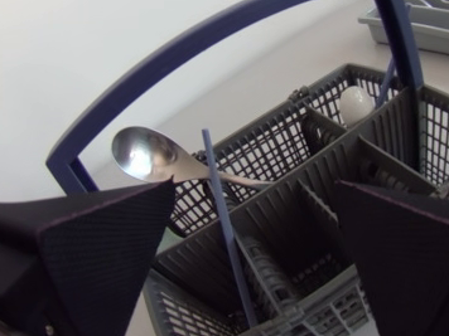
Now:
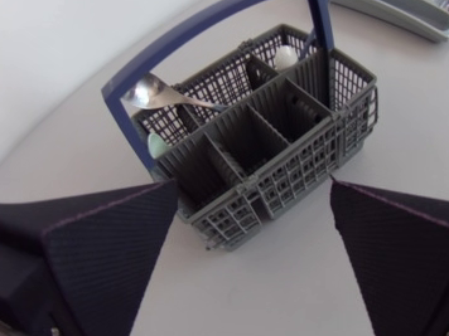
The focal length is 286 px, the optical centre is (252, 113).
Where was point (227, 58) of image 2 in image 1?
[273, 114]
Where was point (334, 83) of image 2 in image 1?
[427, 140]
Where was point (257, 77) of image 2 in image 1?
[318, 139]
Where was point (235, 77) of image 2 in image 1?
[286, 142]
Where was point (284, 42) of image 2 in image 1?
[353, 85]
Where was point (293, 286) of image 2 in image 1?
out of view
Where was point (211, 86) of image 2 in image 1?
[252, 155]
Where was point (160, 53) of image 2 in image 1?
[126, 91]
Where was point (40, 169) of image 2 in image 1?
hidden
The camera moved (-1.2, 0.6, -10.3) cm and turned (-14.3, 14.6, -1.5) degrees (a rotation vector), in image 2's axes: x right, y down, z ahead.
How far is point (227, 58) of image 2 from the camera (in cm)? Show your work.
In image 1: (273, 114)
Lens distortion: small
Without the rotation = (273, 114) rotated by (14.3, -14.6, 1.5) degrees = (200, 40)
Parallax in x = 200 - 227 = -27 px
Pixels from centre = 200 - 252 = -52 px
Depth = (focal length × move right - pixels from centre × move ahead) / parallax = (286 × (-1.2) - (-52) × (-10.3)) / (-27) = (-343.2 - 535.6) / (-27) = -878.8 / (-27) = 32.5 cm
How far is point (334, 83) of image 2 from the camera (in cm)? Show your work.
In image 1: (427, 140)
Lens distortion: too large to triangulate
Estimated depth ≈ 32.9 cm
